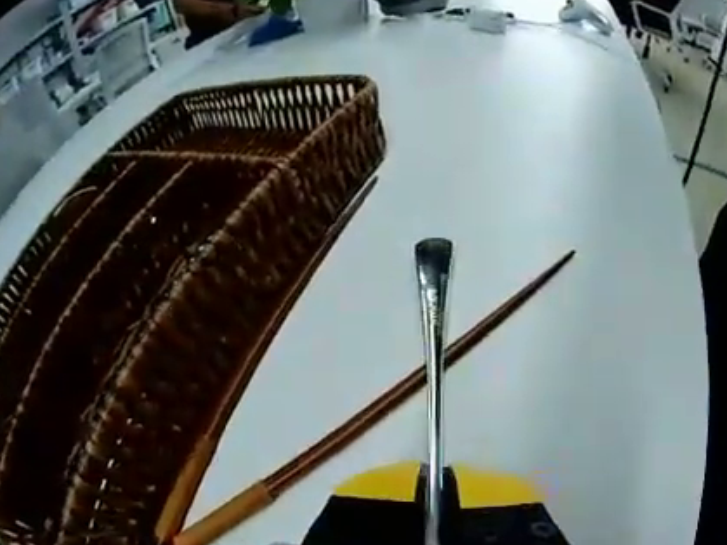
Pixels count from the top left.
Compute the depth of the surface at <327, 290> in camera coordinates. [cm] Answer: 18.0
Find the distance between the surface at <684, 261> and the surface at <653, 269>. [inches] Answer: 1.0
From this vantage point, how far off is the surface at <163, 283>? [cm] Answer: 20.1
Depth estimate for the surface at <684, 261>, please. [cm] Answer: 14.3
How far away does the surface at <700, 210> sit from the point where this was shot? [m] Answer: 1.022
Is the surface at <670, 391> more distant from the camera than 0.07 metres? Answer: Yes.
